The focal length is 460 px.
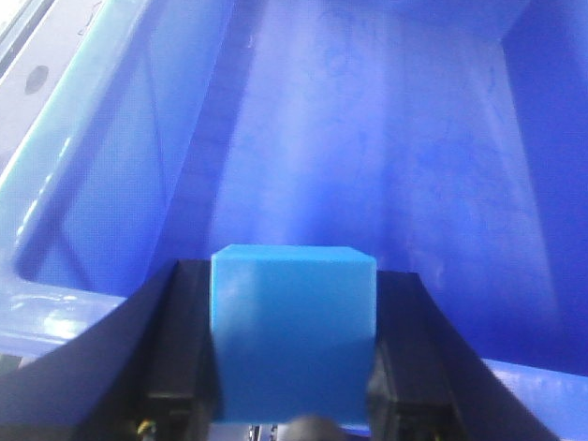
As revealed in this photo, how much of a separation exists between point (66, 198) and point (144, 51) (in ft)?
0.292

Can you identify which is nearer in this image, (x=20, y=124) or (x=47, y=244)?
(x=47, y=244)

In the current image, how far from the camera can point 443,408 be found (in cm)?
7.5

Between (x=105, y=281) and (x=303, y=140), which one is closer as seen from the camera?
(x=105, y=281)

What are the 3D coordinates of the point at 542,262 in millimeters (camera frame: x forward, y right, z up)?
(394, 206, -35)

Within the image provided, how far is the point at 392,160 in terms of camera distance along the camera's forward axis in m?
0.415

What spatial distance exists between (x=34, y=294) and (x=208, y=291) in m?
0.063

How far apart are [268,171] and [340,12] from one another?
242mm

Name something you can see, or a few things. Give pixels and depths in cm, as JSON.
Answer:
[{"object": "large blue bin", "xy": [368, 137], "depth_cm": 42.4}, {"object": "blue block", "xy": [293, 344], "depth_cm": 9.7}]

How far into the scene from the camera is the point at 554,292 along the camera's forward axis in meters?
0.381

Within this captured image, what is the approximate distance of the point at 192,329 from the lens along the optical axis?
9.4 cm

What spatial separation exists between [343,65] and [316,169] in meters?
0.142

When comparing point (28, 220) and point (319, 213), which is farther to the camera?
point (319, 213)

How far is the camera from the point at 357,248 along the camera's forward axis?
0.360 m

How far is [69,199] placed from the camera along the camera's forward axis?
16.6cm

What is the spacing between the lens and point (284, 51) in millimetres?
457

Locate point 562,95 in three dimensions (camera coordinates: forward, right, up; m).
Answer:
(0.421, 0.241, 0.113)

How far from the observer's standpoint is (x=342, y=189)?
1.266ft
